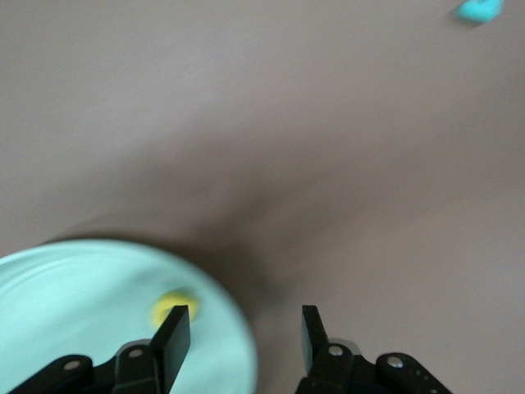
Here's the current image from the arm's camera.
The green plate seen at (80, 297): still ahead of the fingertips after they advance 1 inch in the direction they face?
yep
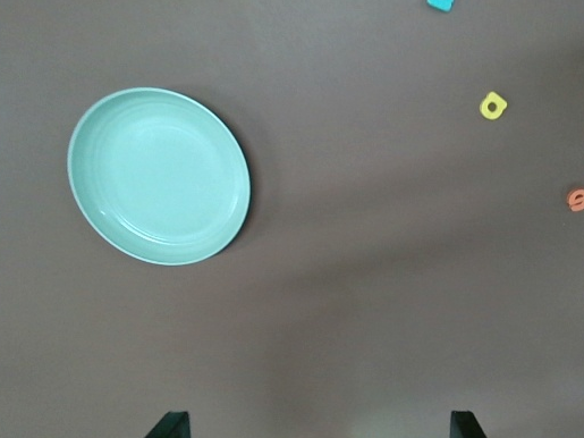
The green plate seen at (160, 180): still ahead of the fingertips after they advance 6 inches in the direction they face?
yep
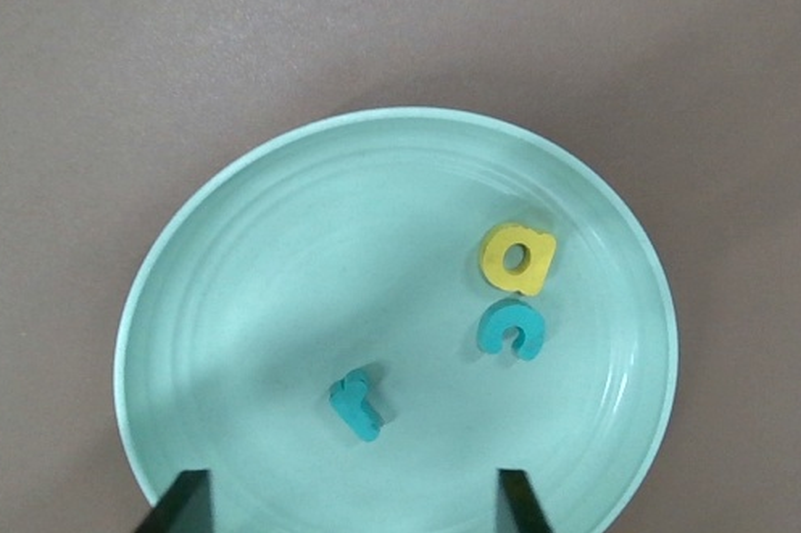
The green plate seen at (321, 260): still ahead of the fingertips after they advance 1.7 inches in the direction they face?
yep
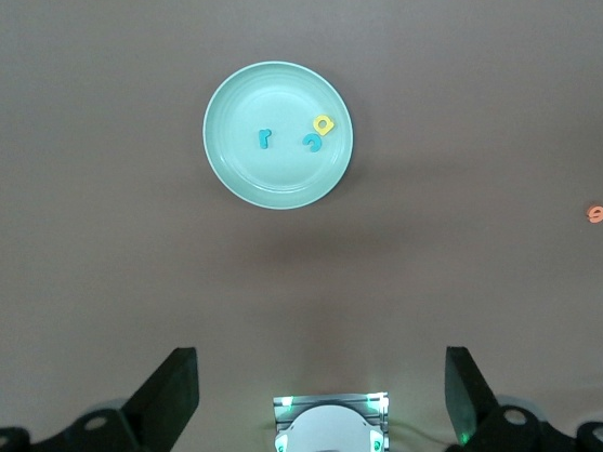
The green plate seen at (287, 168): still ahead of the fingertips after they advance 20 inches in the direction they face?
nope
